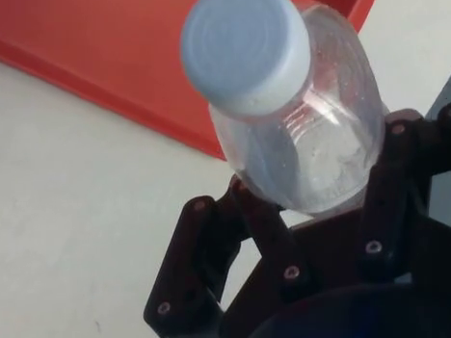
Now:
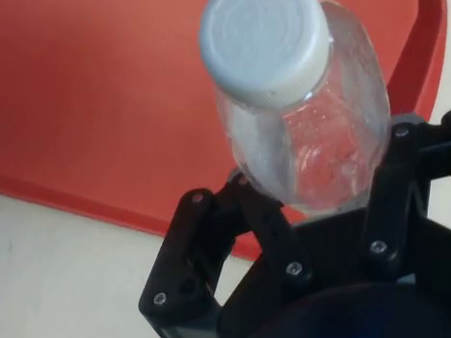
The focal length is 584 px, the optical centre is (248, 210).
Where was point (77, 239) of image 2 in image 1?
out of view
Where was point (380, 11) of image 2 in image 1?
out of view
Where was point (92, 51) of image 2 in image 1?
out of view
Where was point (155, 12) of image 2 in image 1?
out of view
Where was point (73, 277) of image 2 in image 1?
out of view
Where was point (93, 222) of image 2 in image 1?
[3, 70]
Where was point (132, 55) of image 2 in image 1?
out of view
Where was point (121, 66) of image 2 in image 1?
out of view
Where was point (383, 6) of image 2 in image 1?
out of view
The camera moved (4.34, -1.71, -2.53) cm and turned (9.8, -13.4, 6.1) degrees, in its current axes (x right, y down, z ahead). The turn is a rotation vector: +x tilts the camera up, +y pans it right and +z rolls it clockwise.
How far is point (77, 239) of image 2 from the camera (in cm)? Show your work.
Same point in image 1: out of view, so can't triangulate
Estimated depth ≈ 40.5 cm
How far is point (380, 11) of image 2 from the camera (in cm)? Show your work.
Same point in image 1: out of view, so can't triangulate
Estimated depth ≈ 46.7 cm
